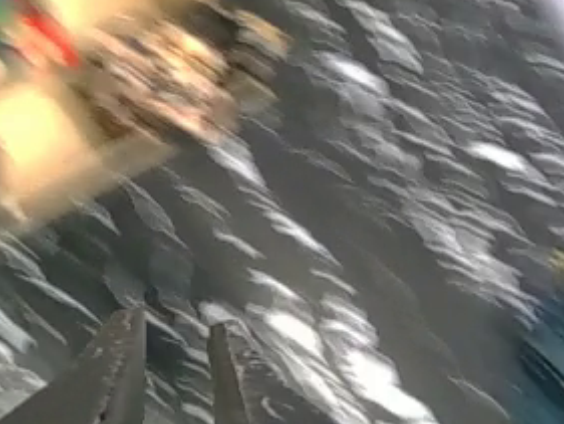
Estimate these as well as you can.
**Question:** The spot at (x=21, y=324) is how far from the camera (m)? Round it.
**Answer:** 0.37 meters.

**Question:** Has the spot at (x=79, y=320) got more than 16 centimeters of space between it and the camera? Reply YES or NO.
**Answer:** YES.

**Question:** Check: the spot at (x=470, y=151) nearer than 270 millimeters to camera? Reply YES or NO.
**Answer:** NO.

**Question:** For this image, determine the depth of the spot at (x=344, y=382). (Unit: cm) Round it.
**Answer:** Somewhere near 48 centimeters.

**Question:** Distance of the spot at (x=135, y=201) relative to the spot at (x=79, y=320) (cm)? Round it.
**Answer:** ~8 centimeters

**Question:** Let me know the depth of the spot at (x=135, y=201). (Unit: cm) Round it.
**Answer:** Around 43 centimeters.

